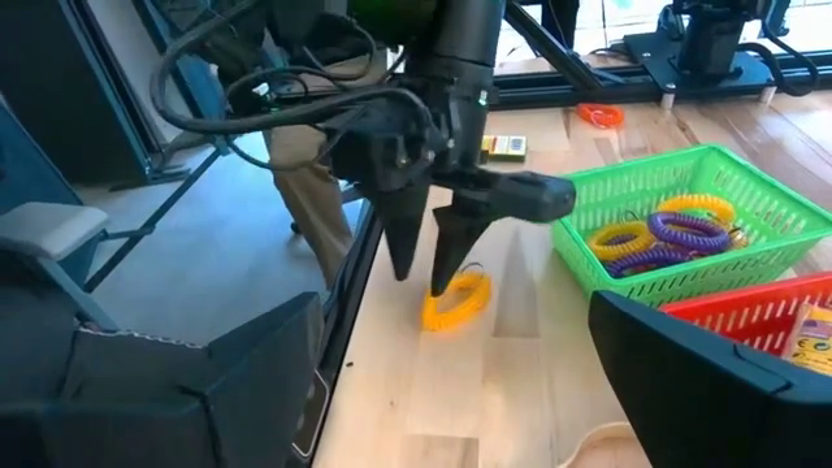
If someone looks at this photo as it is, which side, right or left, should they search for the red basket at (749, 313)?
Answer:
right
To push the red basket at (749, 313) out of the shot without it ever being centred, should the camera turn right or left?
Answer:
left
